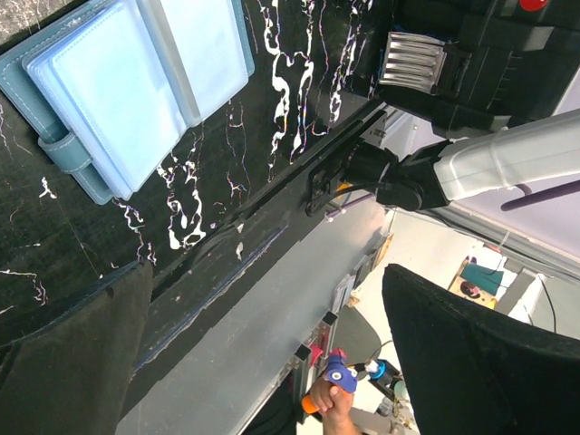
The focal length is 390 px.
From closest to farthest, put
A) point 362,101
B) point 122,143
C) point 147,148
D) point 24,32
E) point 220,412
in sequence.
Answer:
point 24,32, point 122,143, point 147,148, point 362,101, point 220,412

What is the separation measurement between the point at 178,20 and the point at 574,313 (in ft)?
3.13

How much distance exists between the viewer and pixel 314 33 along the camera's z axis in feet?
1.20

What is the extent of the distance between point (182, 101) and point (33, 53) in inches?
3.79

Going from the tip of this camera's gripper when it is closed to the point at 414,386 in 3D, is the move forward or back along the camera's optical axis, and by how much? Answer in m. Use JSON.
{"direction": "back", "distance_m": 0.033}

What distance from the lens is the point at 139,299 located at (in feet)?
0.43

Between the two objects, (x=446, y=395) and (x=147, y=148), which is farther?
(x=147, y=148)

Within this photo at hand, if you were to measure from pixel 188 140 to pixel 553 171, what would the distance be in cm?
34.8

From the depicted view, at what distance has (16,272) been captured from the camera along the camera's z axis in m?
0.22

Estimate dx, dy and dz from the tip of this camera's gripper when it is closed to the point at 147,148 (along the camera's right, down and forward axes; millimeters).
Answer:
(-80, -63, 94)

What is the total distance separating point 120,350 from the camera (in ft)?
0.38

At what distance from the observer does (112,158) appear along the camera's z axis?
0.22 m

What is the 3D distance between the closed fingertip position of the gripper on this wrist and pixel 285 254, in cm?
39.9

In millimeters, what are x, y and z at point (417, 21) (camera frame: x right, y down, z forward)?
(153, -237, 479)

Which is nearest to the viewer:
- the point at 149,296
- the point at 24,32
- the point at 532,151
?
the point at 149,296

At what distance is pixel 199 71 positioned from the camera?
0.836ft

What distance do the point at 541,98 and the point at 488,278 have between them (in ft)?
9.33

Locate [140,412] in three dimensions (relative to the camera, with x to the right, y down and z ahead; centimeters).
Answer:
(-16.4, 21.4, 41.6)

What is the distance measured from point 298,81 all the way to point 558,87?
289 mm

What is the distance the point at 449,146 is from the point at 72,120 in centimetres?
41.0

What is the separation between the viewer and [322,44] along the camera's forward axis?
38.4cm

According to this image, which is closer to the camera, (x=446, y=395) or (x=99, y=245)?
(x=446, y=395)

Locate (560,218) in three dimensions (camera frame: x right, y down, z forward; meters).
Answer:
(0.501, 0.003, 0.744)

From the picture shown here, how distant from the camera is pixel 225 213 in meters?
0.38

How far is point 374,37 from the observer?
1.544 ft

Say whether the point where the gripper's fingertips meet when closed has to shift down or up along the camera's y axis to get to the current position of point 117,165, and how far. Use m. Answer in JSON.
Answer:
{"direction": "up", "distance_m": 0.050}
